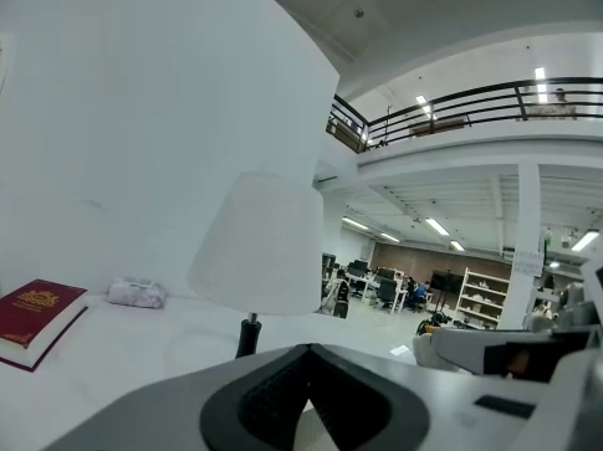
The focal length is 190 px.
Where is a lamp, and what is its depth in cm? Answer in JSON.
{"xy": [264, 241], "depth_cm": 21.9}
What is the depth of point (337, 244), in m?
4.75
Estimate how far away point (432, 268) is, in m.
4.96
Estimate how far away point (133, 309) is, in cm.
41.3
